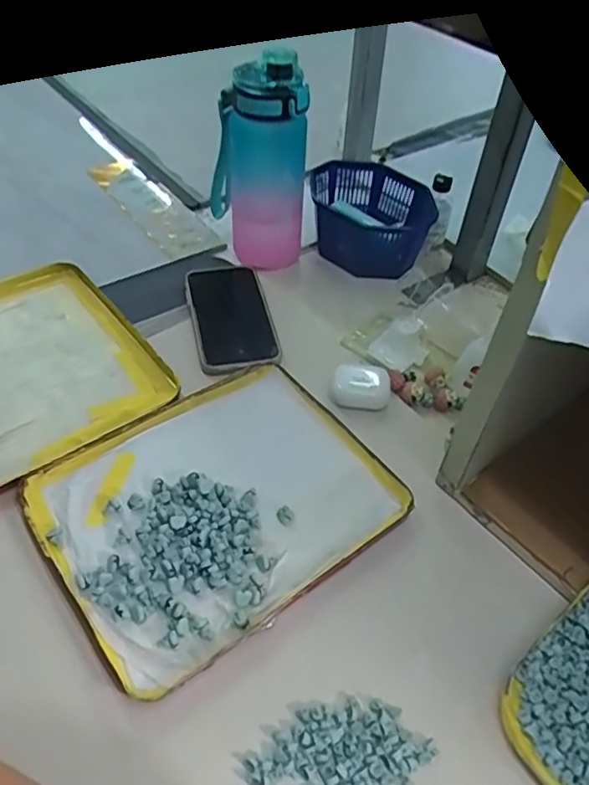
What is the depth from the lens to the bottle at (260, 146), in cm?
65.4
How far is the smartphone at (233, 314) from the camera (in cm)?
61.7
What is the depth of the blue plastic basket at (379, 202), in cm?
72.3
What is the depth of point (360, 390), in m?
0.546
